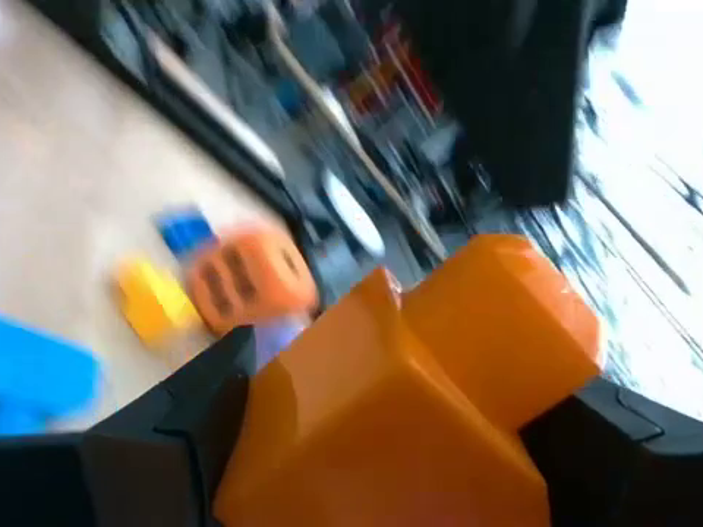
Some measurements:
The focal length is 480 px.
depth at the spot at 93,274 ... 31.1 cm
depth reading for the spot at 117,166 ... 40.0 cm
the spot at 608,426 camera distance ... 6.8 cm
